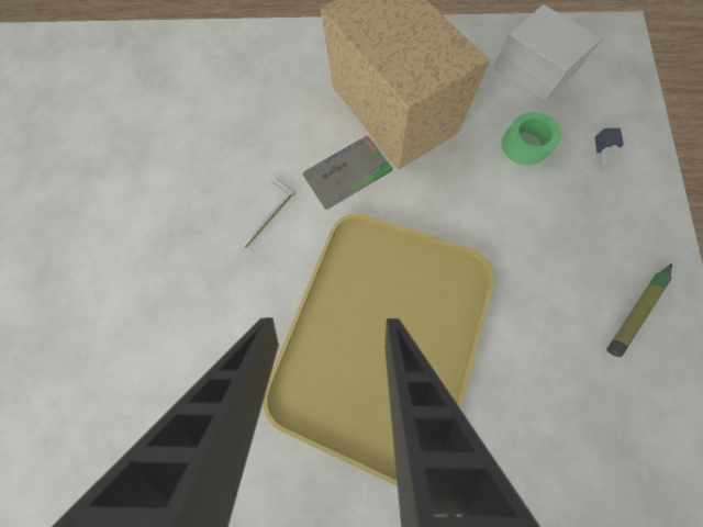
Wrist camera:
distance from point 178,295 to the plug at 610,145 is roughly 45.7 cm
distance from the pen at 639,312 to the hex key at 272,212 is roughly 34.6 cm
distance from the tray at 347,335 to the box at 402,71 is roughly 22.9 cm
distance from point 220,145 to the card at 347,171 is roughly 15.6 cm
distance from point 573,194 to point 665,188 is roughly 8.6 cm
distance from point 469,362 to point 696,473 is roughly 18.4 cm
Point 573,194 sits 27.1 cm from the camera.
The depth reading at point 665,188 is 26.6 cm.
